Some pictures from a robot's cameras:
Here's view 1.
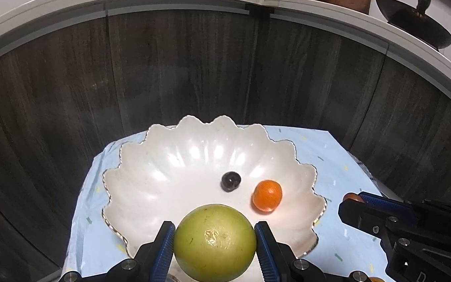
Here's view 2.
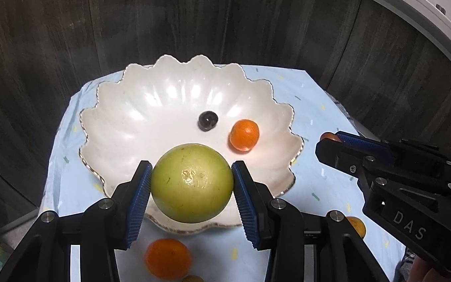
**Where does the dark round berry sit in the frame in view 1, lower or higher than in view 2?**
lower

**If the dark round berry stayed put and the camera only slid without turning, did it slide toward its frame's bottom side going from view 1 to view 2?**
yes

